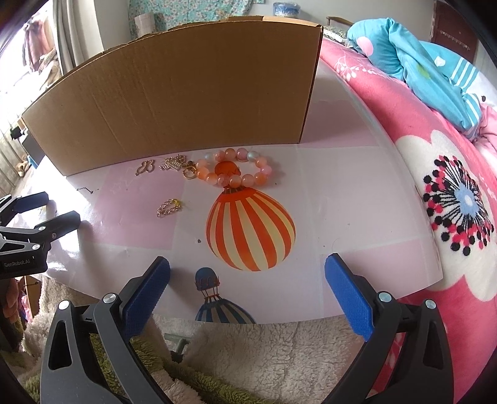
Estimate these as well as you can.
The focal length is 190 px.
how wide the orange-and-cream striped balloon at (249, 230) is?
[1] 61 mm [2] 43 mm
1
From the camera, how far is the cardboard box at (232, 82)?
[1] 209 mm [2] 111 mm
2
